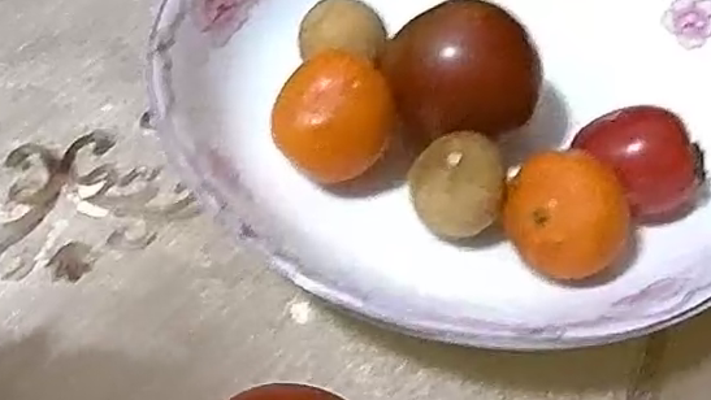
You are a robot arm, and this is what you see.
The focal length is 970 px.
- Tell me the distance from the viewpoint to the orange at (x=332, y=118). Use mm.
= 240
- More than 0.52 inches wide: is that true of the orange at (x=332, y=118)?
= Yes.
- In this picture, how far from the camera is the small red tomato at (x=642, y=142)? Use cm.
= 23.6
